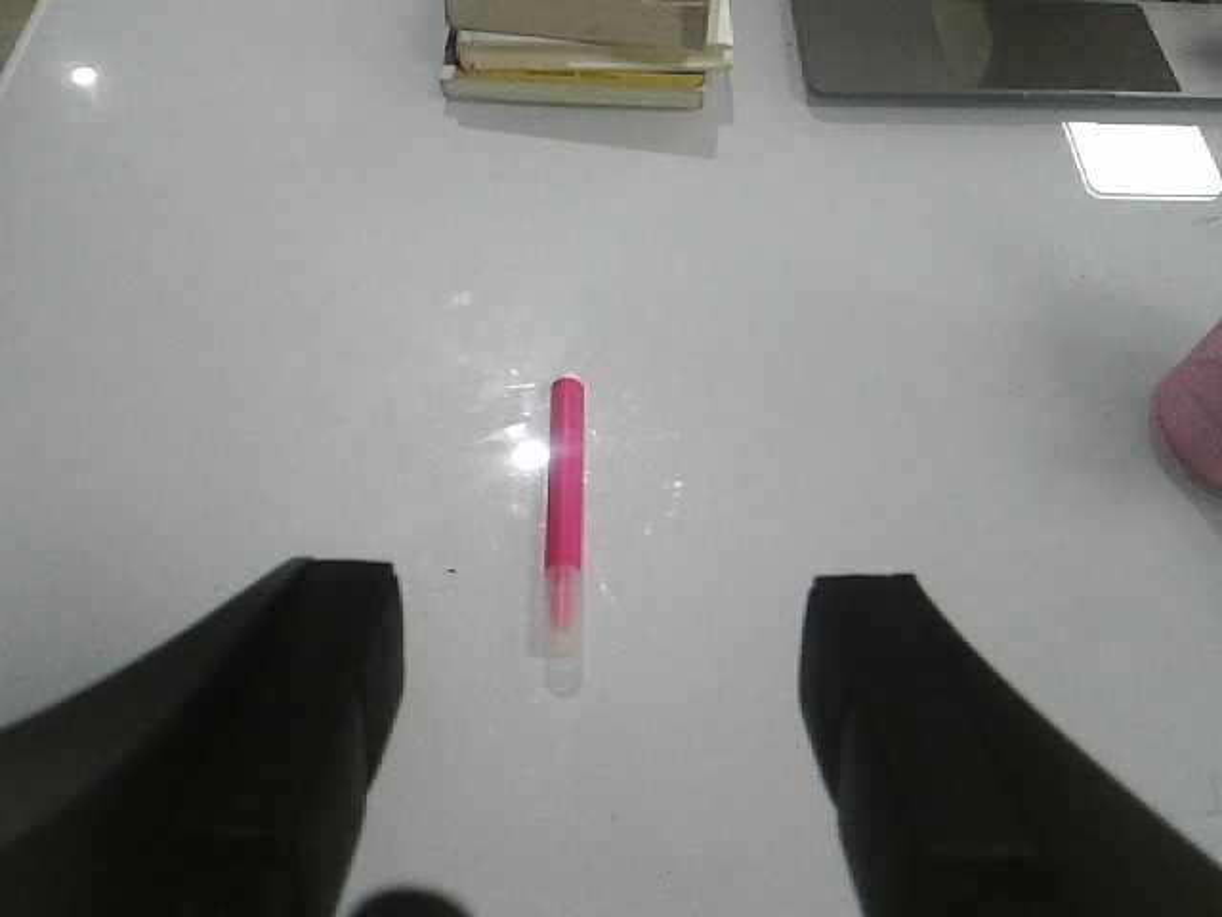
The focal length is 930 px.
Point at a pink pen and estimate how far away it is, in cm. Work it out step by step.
Pixel: (566, 463)
Edges: (561, 694), (567, 377)
Apparent size = sqrt((567 - 561)^2 + (694 - 377)^2) = 317 px
Physical size: about 14.2 cm
Distance from the camera = focal length * physical size / apparent size = 930 * 14.2 / 317 = 41.7 cm
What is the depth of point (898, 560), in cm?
40.2
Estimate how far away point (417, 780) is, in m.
0.35
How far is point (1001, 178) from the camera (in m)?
0.53
